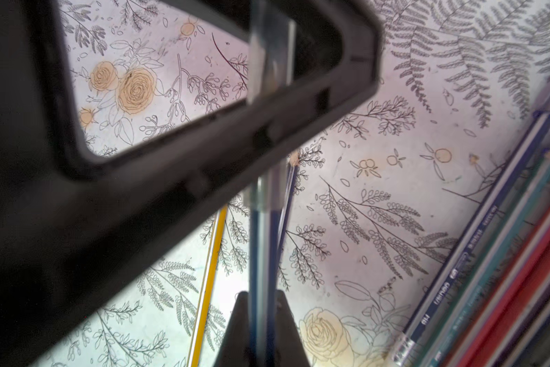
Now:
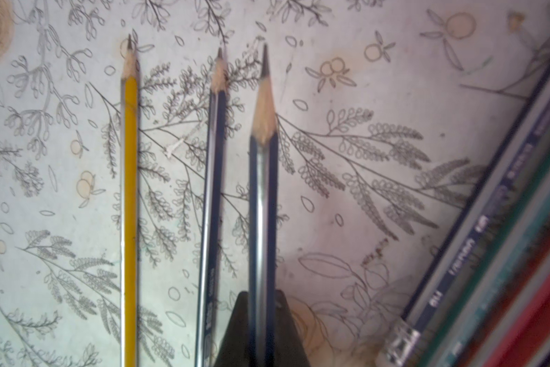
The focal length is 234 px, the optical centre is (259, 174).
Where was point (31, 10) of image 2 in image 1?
[168, 89]
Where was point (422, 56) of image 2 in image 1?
[421, 168]
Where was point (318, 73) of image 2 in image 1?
[358, 165]
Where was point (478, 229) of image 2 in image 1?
[451, 276]
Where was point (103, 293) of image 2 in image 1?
[181, 291]
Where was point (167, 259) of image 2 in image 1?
[238, 271]
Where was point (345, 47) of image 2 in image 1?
[375, 153]
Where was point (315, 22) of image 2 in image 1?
[358, 136]
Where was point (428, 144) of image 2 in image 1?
[423, 220]
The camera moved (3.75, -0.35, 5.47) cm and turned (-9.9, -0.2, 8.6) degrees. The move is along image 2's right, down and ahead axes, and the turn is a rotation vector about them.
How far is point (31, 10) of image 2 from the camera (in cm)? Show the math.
In image 1: (168, 89)
Lens distortion: small, but non-square pixels can throw off triangulation
Depth by eye: about 12.6 cm
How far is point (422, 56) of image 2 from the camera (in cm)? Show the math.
In image 1: (421, 168)
Lens distortion: small, but non-square pixels can throw off triangulation
Depth by eye: about 8.2 cm
